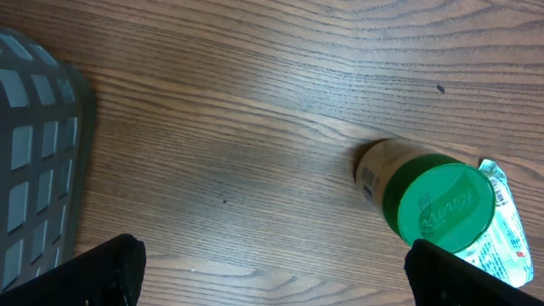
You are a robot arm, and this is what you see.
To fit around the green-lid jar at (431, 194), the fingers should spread 6.2 centimetres.
